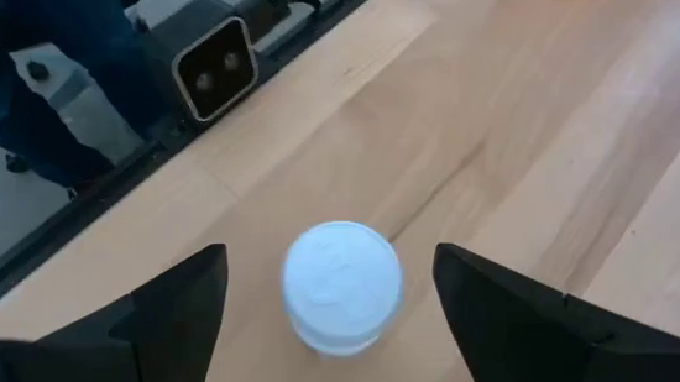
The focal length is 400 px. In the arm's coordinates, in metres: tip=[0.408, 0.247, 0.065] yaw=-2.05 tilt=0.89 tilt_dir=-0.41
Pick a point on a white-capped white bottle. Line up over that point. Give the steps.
White-capped white bottle: pixel (341, 280)
Spot straight below the gripper: (329, 259)
Error right in the picture ≈ 0.003 m
Error up in the picture ≈ -0.005 m
Picture right, in the arm's axes = (cos(yaw), sin(yaw)) = (cos(-2.05), sin(-2.05)) = (-0.461, -0.887)
Picture up, in the arm's axes = (-sin(yaw), cos(yaw)) = (0.887, -0.461)
Move = error right · picture right + error up · picture up = 0.003 · (-0.461, -0.887) + (-0.005) · (0.887, -0.461) = (-0.006, 0.000) m
Goal = tip + move = (0.408, 0.247) + (-0.006, 0.000) = (0.402, 0.247) m
Length of the move = √((-0.006)² + 0.000²) = 0.006 m
Already lined up (within 0.02 m)? 0.006 < 0.02, so yes
